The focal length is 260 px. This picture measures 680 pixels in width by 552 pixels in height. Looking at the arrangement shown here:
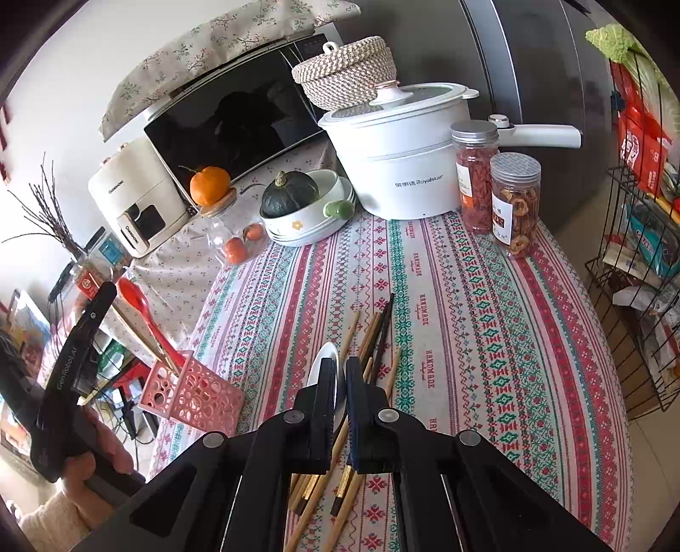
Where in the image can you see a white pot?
(395,170)

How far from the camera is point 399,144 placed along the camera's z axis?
269mm

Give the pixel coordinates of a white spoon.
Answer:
(328, 350)

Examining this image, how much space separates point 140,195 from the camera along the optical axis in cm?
46.3

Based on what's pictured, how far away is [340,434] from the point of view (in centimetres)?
21.9

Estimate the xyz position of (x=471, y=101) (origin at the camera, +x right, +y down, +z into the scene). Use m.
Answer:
(0.267, -0.406, 0.375)

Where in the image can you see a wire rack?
(638, 276)

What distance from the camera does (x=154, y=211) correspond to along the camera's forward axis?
19.87 inches

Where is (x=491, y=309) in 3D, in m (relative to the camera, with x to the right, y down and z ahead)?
(0.159, 0.011, 0.247)

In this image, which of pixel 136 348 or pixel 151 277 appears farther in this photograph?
pixel 136 348

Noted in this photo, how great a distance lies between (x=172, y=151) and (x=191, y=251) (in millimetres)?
273

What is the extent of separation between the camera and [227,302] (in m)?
0.422

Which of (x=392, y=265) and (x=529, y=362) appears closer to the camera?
(x=529, y=362)

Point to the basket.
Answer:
[191, 395]

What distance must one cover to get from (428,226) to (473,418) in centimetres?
27.1

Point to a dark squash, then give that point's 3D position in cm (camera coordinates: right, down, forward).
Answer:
[293,195], at (-7.5, -16.1, 38.3)

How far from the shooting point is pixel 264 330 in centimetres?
34.9

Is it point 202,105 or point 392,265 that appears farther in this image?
point 202,105

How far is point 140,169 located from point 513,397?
0.797 meters

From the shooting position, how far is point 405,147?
0.892 ft

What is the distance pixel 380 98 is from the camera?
0.296 m

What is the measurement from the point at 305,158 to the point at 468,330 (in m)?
0.547
